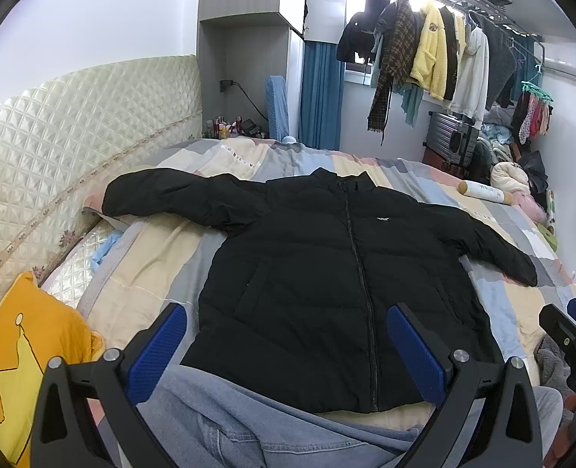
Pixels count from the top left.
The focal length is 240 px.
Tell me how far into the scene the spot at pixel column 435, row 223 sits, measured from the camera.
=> 56.6 cm
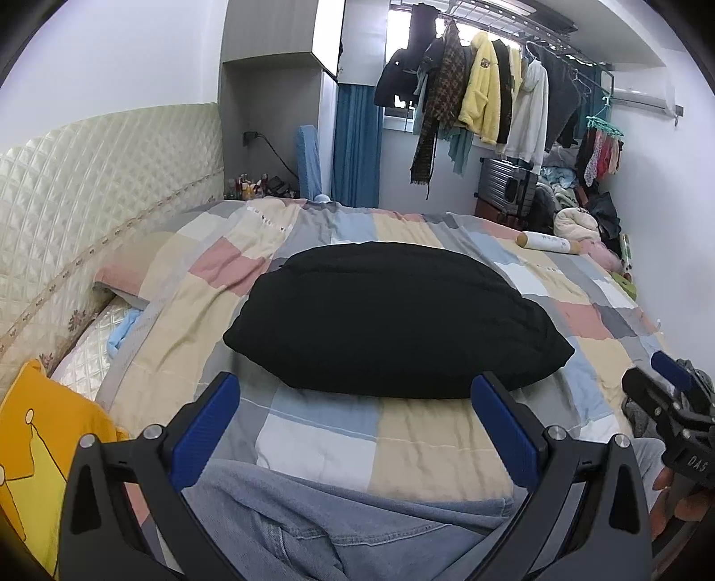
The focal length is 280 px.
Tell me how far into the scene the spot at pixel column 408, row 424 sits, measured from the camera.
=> 37.4 cm
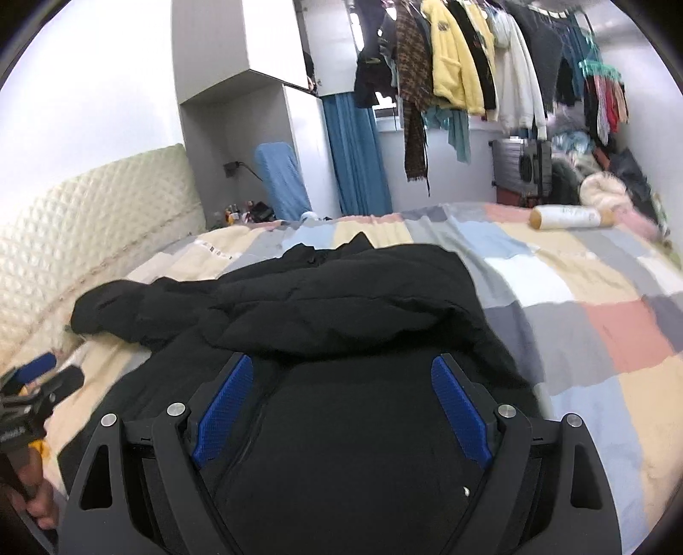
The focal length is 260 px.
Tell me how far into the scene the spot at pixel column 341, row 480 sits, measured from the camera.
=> 17.3 cm
